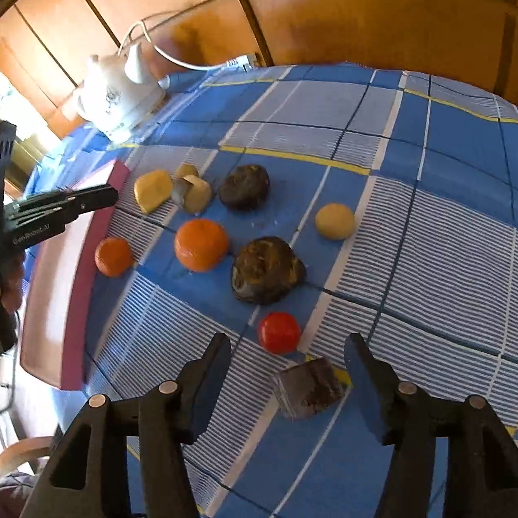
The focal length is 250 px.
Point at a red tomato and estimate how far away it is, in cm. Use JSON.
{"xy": [278, 333], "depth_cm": 14.3}
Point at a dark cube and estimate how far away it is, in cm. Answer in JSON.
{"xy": [308, 388], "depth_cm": 11.4}
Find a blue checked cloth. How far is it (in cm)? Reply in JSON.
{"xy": [457, 230], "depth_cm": 15.6}
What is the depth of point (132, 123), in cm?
33.9
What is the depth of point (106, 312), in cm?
20.4
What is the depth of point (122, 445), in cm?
5.3
